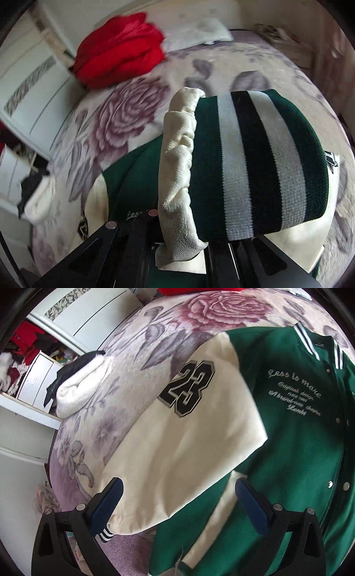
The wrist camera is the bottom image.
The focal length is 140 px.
At what distance from the camera does the surface at <267, 437> appear? A rough figure will do. -> 15 cm
In terms of distance to the camera, which is greater: the surface at <266, 509> or the floral blanket @ <133, 354>? -> The floral blanket @ <133, 354>
What's farther from the viewpoint: the surface at <122, 544> or the surface at <83, 418>? -> The surface at <83, 418>
For the log: distance between the surface at <122, 544> and the floral blanket @ <133, 354>? A rough figure will do. -> 54 cm
Say how far the surface at <267, 437> is from the surface at <121, 409>. A rough figure will do. -> 31 cm
